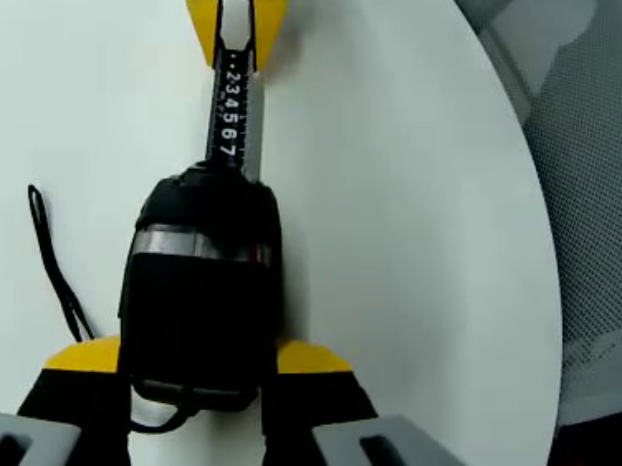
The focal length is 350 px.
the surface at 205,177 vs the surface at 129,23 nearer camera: the surface at 205,177
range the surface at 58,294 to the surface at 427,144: 25.0 centimetres
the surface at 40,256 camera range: 16.0 centimetres
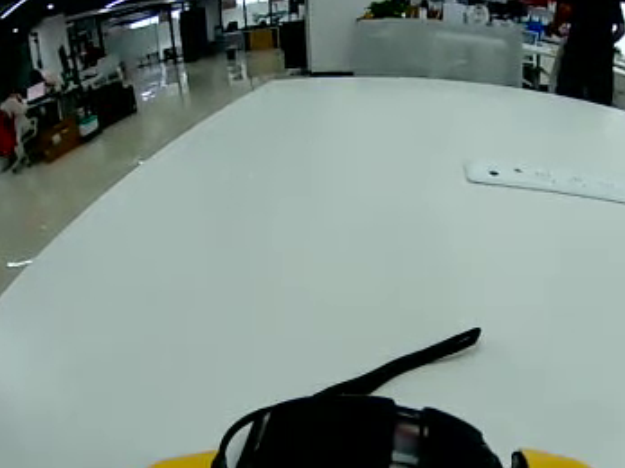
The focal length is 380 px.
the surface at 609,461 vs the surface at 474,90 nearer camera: the surface at 609,461
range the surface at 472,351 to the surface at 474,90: 77.6 centimetres
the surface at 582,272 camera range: 25.0 centimetres
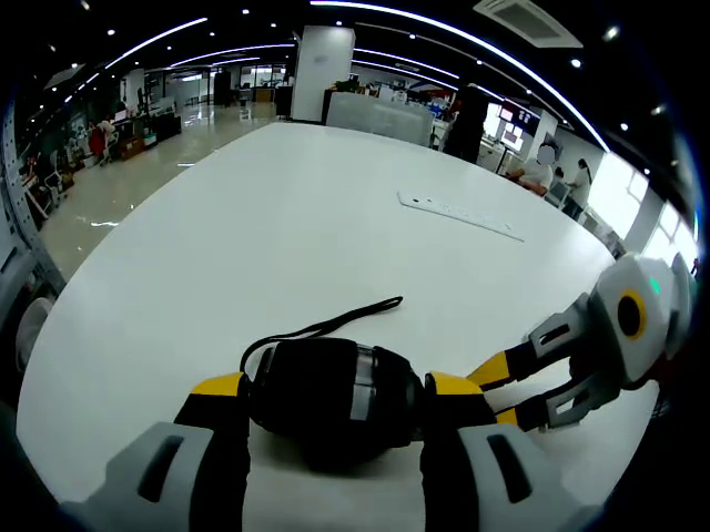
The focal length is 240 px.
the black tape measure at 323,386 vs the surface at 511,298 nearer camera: the black tape measure at 323,386
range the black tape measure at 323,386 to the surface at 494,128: 603.0 centimetres
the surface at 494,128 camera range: 380.6 centimetres
